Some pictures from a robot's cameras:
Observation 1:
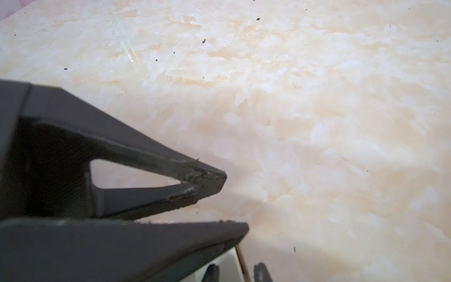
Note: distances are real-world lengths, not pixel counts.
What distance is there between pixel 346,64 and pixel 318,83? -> 4.1 cm.
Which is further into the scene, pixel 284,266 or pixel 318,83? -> Pixel 318,83.
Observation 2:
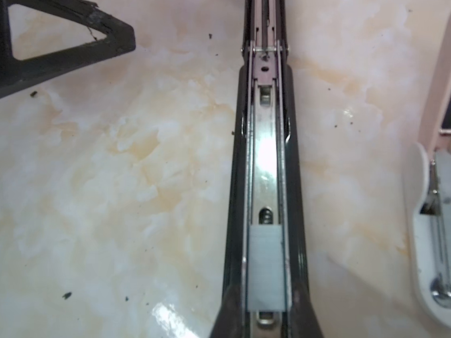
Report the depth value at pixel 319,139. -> 13.9 cm.
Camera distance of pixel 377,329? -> 10.5 cm.
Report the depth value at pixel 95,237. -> 16.2 cm.
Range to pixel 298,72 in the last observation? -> 15.7 cm.
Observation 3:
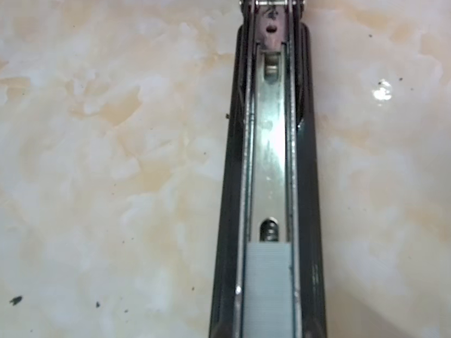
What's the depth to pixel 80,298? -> 14.4 cm.
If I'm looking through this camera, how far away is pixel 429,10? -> 14.6 cm.
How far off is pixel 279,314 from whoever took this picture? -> 8.9 cm.
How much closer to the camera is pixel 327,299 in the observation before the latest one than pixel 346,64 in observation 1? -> 10.8 cm.
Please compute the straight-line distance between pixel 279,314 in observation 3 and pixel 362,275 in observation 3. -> 4.5 cm.
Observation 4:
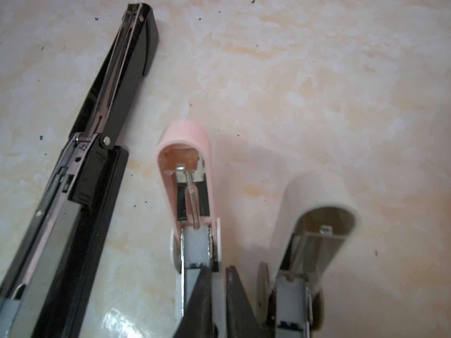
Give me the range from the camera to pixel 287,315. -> 9.1 cm.
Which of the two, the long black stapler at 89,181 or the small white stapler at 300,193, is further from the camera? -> The long black stapler.
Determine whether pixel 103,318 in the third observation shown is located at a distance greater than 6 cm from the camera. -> Yep.
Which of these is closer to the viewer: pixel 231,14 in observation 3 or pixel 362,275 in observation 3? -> Pixel 362,275 in observation 3.
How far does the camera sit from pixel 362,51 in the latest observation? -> 18.1 cm.
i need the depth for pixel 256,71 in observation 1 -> 23.8 cm.
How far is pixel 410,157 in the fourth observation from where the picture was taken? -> 14.0 cm.
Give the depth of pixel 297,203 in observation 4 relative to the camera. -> 6.3 cm.
